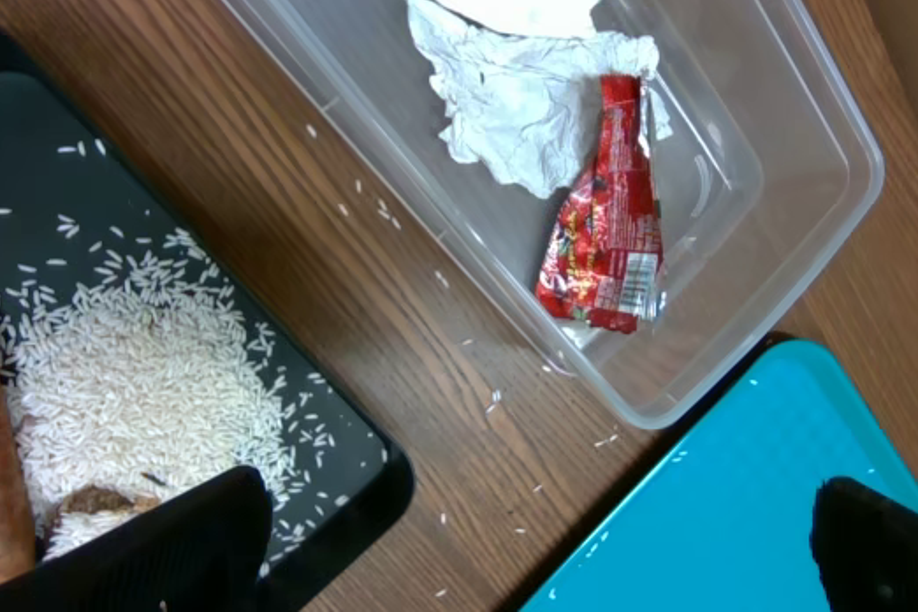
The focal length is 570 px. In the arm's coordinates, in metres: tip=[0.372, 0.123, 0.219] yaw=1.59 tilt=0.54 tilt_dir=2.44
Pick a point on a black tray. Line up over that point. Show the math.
Black tray: at (43, 182)
Going straight down, the gripper lands at: (385, 335)
Error right in the image ≈ -0.144 m
Error up in the image ≈ 0.073 m
Image right, in the arm's axes = (cos(yaw), sin(yaw)) = (cos(1.59), sin(1.59)) = (-0.019, 1.000)
Image up, in the arm's axes = (-sin(yaw), cos(yaw)) = (-1.000, -0.019)
Move = error right * image right + error up * image up = -0.144 * (-0.019, 1.000) + 0.073 * (-1.000, -0.019) = (-0.070, -0.145) m
Goal = tip + move = (0.372, 0.123) + (-0.070, -0.145) = (0.302, -0.022) m
Length of the move = sqrt((-0.070)^2 + (-0.145)^2) = 0.161 m
Lined up before moving (within 0.02 m)? 0.161 >= 0.02, so no
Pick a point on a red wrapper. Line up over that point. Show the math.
Red wrapper: at (602, 266)
Going straight down, the gripper lands at: (385, 335)
Error right in the image ≈ 0.113 m
Error up in the image ≈ 0.038 m
Image right, in the arm's axes = (cos(yaw), sin(yaw)) = (cos(1.59), sin(1.59)) = (-0.019, 1.000)
Image up, in the arm's axes = (-sin(yaw), cos(yaw)) = (-1.000, -0.019)
Move = error right * image right + error up * image up = 0.113 * (-0.019, 1.000) + 0.038 * (-1.000, -0.019) = (-0.040, 0.112) m
Goal = tip + move = (0.372, 0.123) + (-0.040, 0.112) = (0.332, 0.235) m
Length of the move = sqrt((-0.040)^2 + 0.112^2) = 0.119 m
Lined up before moving (within 0.02 m)? 0.119 >= 0.02, so no
